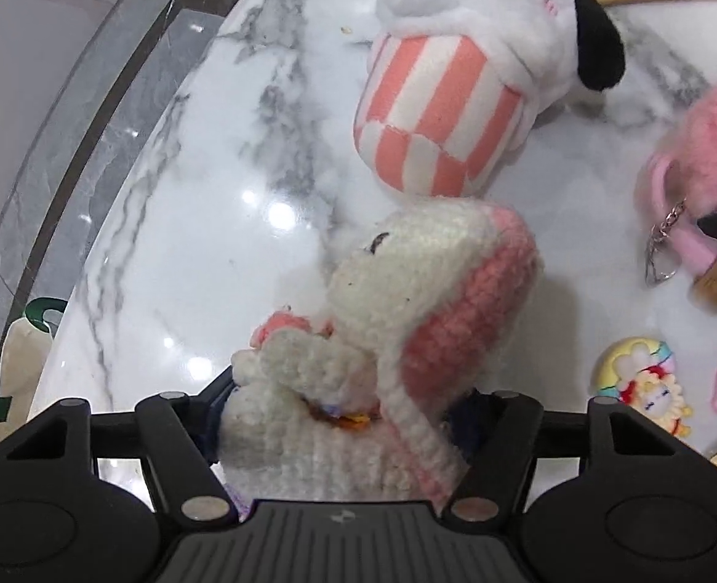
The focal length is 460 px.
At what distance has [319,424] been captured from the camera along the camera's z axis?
0.11 metres

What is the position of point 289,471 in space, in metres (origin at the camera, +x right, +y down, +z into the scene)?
(-0.016, 0.042, 0.102)

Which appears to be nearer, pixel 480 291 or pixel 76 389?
pixel 480 291

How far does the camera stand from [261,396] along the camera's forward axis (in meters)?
0.11

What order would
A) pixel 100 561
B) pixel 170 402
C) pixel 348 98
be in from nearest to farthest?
pixel 100 561 < pixel 170 402 < pixel 348 98

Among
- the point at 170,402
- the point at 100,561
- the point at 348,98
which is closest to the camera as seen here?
the point at 100,561

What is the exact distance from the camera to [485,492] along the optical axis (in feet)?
0.23

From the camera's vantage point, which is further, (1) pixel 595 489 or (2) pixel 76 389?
(2) pixel 76 389

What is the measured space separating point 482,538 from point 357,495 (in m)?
0.05

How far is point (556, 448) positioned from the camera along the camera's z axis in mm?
95

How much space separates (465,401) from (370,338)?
31mm

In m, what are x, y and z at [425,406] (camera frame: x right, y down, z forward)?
(0.016, 0.027, 0.107)

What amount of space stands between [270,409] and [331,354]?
19 millimetres

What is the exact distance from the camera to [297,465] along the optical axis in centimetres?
10.2

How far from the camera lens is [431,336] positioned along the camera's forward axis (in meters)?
0.11

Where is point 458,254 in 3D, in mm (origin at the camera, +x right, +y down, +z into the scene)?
(23, -8, 106)

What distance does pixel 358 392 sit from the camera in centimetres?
10.5

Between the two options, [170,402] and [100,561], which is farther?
[170,402]

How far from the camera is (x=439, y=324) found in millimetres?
106

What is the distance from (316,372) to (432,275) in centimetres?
3.5

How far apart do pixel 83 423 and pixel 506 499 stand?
0.08 m

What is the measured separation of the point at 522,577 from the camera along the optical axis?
0.159 feet
